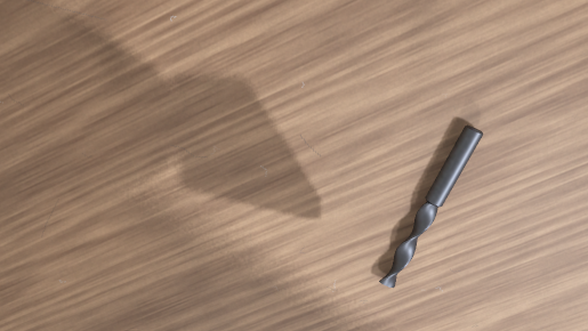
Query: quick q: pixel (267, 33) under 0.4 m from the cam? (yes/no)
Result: yes
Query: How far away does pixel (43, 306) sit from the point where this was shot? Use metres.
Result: 0.190 m
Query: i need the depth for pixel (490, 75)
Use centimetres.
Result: 16.2 cm
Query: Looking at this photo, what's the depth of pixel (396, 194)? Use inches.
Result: 6.9 in
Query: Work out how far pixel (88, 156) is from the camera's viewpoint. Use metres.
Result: 0.171 m
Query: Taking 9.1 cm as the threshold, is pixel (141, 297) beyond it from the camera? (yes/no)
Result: yes
